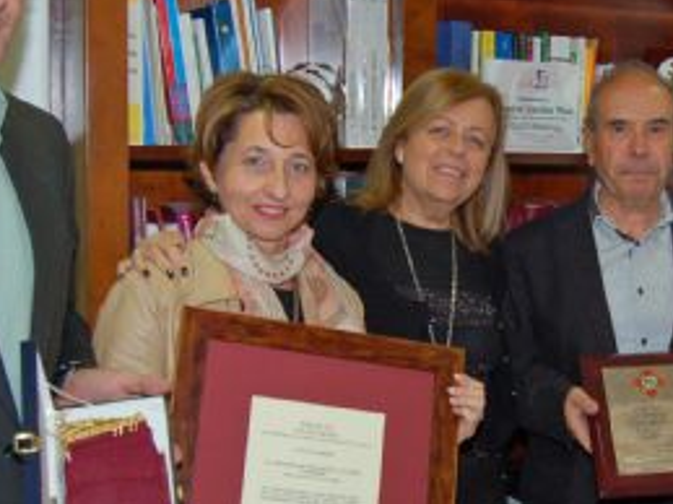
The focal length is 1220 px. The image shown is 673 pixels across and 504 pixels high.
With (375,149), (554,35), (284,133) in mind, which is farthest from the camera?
(554,35)

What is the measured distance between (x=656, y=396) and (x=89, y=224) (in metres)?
1.32

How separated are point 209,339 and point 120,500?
0.34 m

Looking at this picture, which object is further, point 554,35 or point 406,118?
point 554,35

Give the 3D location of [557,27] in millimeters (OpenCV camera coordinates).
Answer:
(688, -705, 3770)

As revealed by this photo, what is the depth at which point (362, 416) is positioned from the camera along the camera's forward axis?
2103mm

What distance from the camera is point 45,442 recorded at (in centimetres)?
170

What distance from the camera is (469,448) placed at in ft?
8.67

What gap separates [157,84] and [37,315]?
1.16 m

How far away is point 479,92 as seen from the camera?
8.59ft

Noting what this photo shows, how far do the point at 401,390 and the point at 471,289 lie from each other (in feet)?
1.75

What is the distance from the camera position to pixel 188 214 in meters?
3.21

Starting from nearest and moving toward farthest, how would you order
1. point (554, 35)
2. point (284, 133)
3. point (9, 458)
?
point (9, 458), point (284, 133), point (554, 35)

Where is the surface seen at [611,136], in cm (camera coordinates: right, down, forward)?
(60, -25, 261)

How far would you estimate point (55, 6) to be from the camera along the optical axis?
10.3ft

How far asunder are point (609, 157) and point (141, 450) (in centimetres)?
126

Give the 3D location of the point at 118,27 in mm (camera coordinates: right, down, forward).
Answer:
(-480, -504, 2837)

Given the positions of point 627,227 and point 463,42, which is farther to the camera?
point 463,42

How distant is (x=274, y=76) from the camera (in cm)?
243

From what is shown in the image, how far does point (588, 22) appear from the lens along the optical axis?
150 inches

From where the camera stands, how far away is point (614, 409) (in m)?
2.38

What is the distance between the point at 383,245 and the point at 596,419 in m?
0.59

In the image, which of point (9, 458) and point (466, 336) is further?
point (466, 336)
